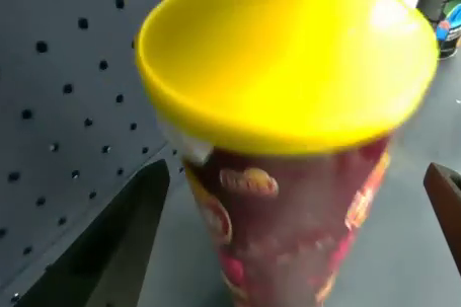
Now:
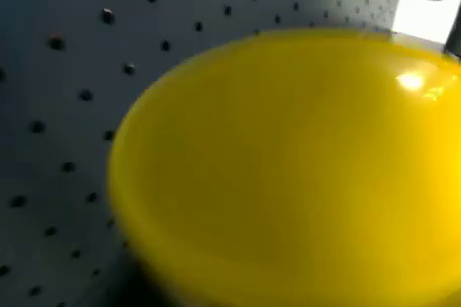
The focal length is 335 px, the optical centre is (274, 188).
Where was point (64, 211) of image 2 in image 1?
[85, 159]
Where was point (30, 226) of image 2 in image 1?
[59, 171]
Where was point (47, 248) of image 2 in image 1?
[72, 192]
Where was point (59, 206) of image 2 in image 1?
[81, 154]
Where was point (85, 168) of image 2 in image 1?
[101, 122]
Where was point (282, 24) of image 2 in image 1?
out of view
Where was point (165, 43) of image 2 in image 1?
out of view
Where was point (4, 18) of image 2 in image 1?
out of view
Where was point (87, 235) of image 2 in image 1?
[104, 183]
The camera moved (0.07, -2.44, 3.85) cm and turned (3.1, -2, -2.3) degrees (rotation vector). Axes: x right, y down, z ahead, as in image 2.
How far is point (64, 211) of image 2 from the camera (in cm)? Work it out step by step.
In image 1: (85, 159)
Lens distortion: small
Corrected for the turn = (85, 159) rotated by (-3.1, 2, 2.3) degrees = (102, 170)
Parallax in y = 170 − 211 = -41 px
Pixels from centre = 170 − 188 = -18 px
Depth = (focal length × move down − pixels from centre × move ahead) / parallax = (335 × (-2.44) − (-18) × 3.85) / (-41) = (-817.4 − (-69.3)) / (-41) = -748.1 / (-41) = 18.2 cm
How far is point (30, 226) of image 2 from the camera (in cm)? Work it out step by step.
In image 1: (59, 171)
Lens distortion: small
Corrected for the turn = (59, 171) rotated by (-3.1, 2, 2.3) degrees = (76, 181)
Parallax in x = 76 − 30 = 46 px
Pixels from centre = 76 − 274 = -198 px
Depth = (focal length × move right − pixels from centre × move ahead) / parallax = (335 × 0.07 − (-198) × 3.85) / 46 = (23.45 − (-762.3)) / 46 = 785.75 / 46 = 17.1 cm
